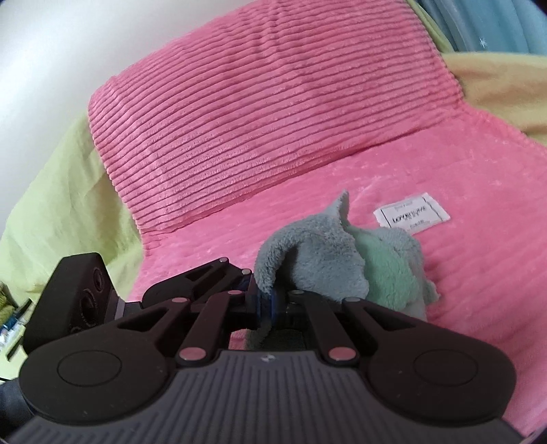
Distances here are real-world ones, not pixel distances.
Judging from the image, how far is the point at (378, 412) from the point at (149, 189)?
Roughly 0.611 meters.
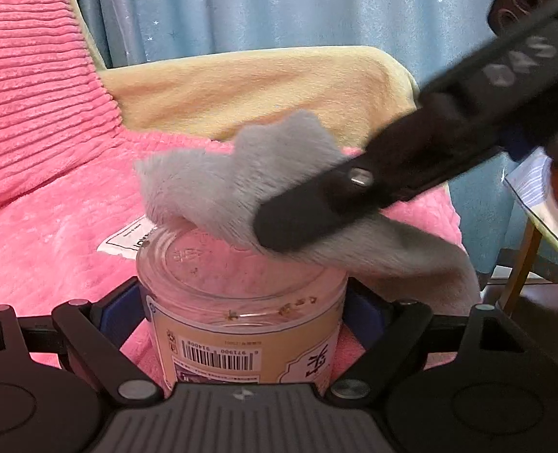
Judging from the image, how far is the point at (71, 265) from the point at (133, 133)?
Roughly 0.447 meters.
